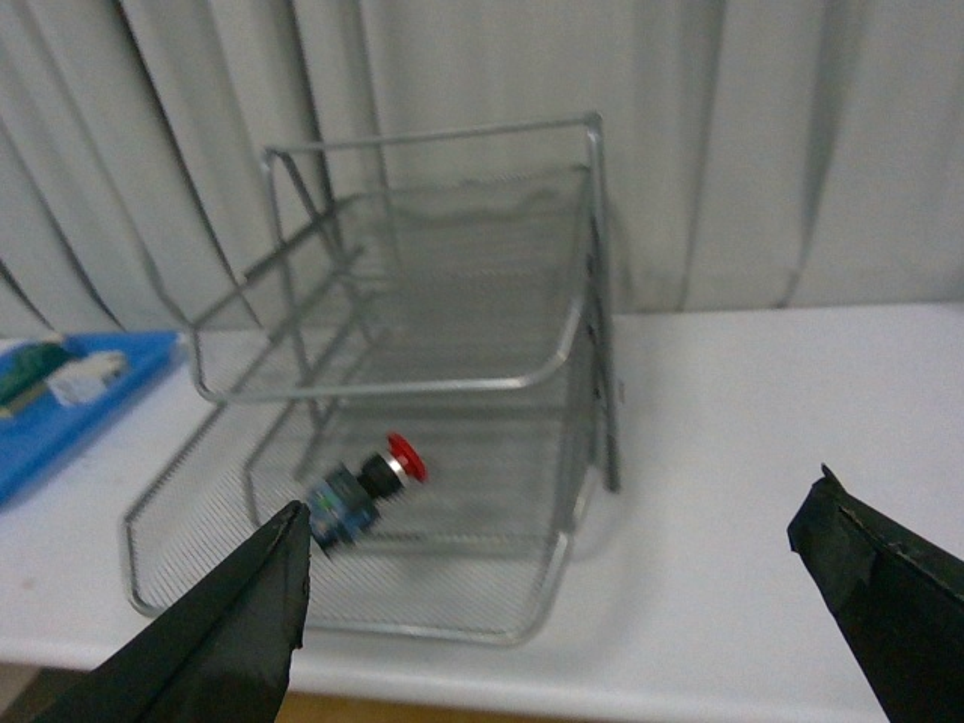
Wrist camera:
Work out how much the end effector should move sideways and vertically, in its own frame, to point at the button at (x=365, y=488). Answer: 3.1 inches to the left and 6.9 inches down
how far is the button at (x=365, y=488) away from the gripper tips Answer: Approx. 10.9 inches
